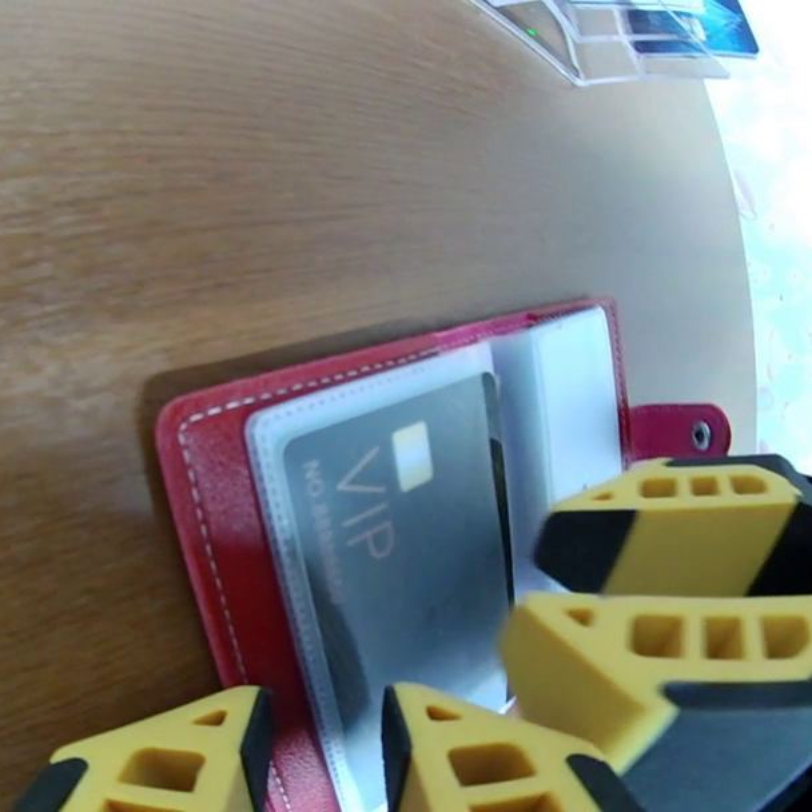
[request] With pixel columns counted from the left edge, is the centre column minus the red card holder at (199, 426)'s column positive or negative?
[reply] Positive.
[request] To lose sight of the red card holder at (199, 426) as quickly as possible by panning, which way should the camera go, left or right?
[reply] Right.
